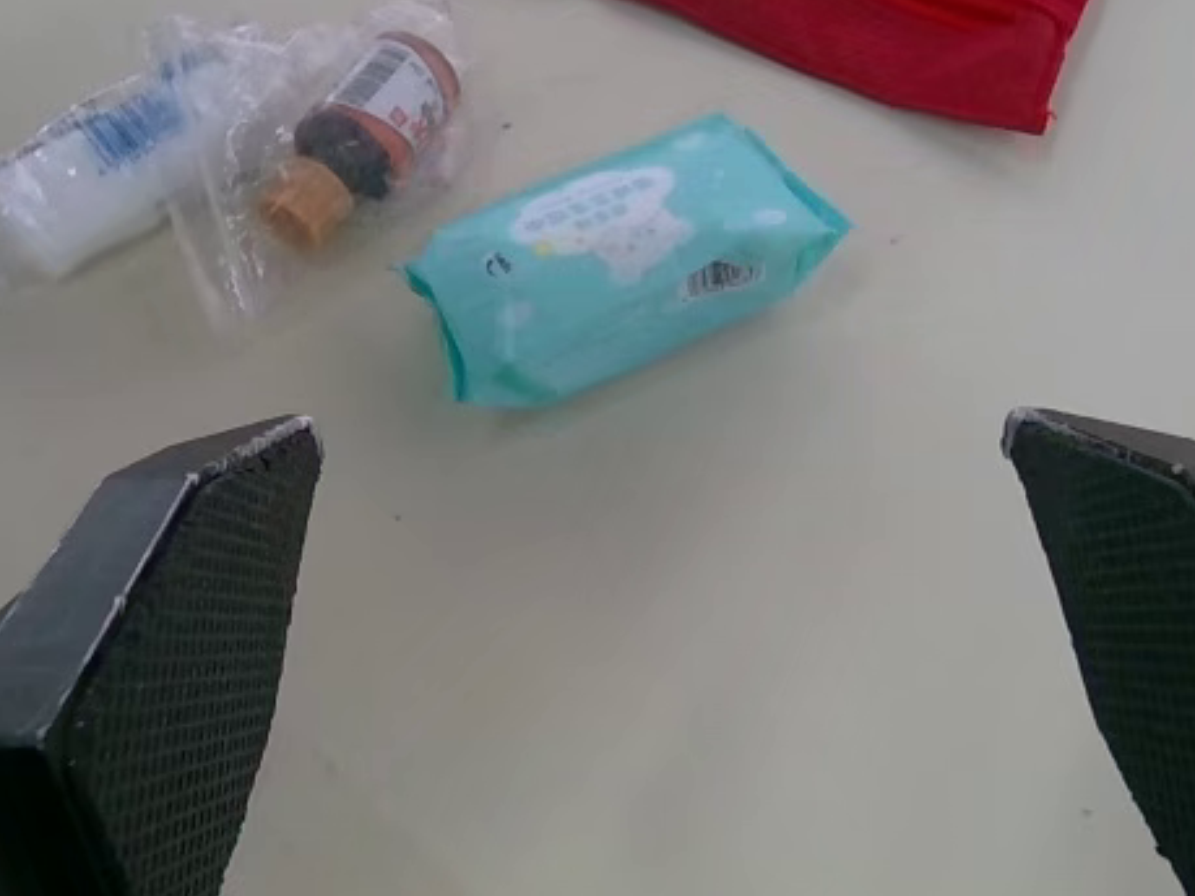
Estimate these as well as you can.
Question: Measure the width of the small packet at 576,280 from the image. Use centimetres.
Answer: 4.6

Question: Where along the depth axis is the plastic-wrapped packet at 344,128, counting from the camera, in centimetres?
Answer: 25.2

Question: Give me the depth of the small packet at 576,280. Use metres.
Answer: 0.216

